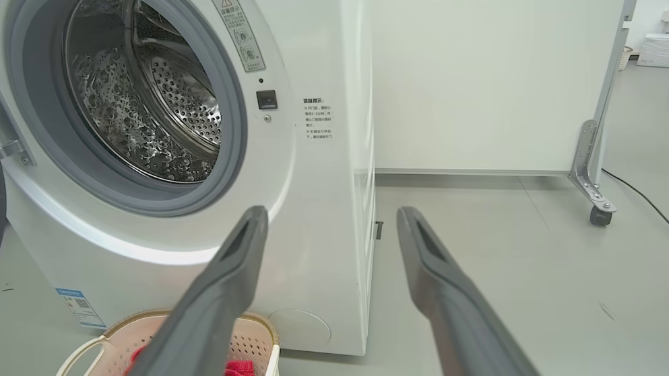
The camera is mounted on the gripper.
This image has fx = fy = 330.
I want to know how far the caster at 599,213 is from the camera. I need it in inches.
Answer: Around 32.2 inches.
depth of pixel 489,254 relative to the cream basket at 91,368, how much more
I need it in inches.
Answer: Around 13.4 inches.
What's the camera depth reading for the washing machine at 319,200 (inches)?
Answer: Around 15.3 inches.
What's nearer the camera in this picture, pixel 467,306 or pixel 54,143?
Answer: Pixel 467,306.
What distance separates pixel 507,292 from the camera (inches)?
Answer: Around 26.5 inches.
Estimate the distance from the camera to pixel 341,276. I need it in inches.
Answer: Around 17.7 inches.
Pixel 517,167: more than 17 inches from the lens or not?
Answer: Yes.
